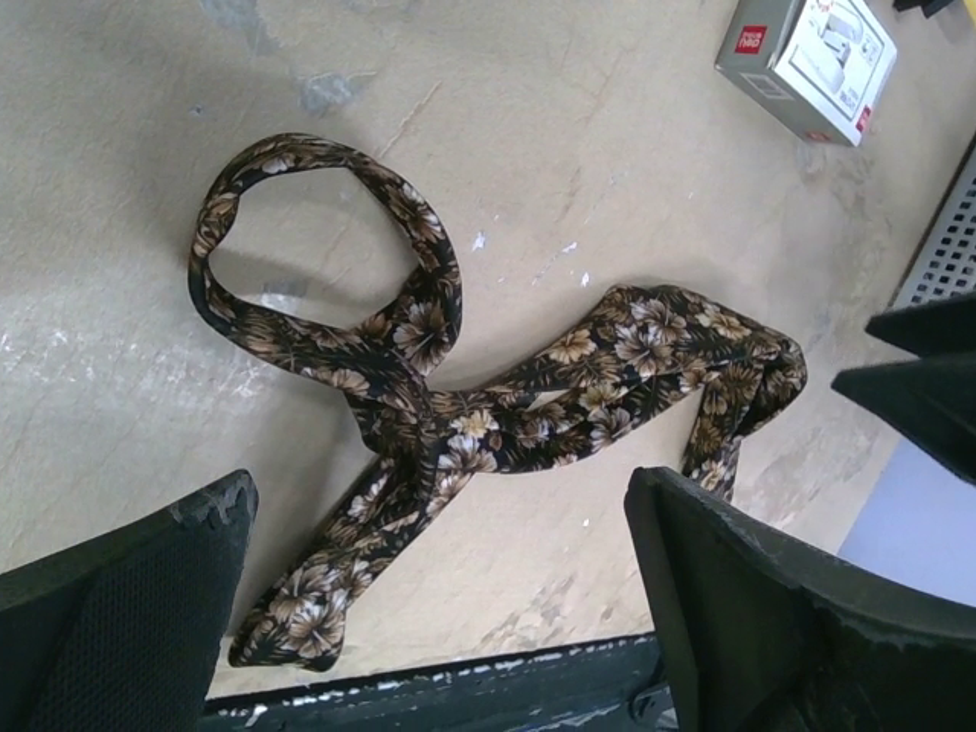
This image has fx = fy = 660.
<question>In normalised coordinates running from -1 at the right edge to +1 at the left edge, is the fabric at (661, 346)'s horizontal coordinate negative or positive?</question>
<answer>Negative.</answer>
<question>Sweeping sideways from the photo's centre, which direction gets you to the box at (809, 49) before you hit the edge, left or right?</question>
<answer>Right.</answer>
